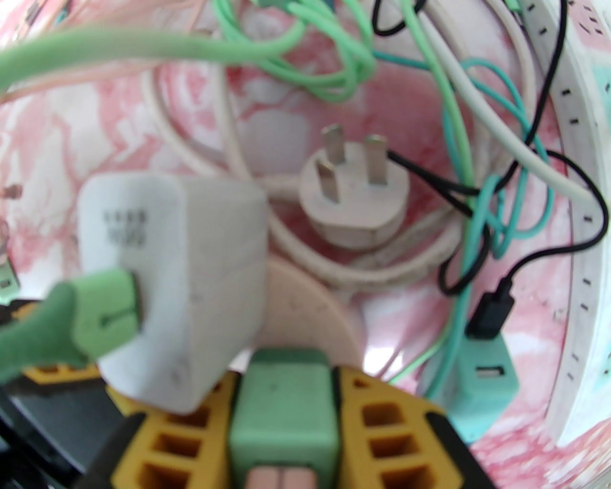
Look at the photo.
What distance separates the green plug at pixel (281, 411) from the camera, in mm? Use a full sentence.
The camera sees the green plug at pixel (281, 411) at a depth of 59 millimeters.
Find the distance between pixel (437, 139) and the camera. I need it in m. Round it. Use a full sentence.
In camera coordinates, pixel (437, 139) has a depth of 0.11 meters.
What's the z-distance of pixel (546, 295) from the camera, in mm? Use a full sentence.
From the viewpoint of this photo, pixel (546, 295) is 110 millimeters away.
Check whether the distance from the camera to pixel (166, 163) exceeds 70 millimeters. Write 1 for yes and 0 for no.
1
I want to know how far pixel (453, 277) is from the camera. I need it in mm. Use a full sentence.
From the viewpoint of this photo, pixel (453, 277) is 119 millimeters away.
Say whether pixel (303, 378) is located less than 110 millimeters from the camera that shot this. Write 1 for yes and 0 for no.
1
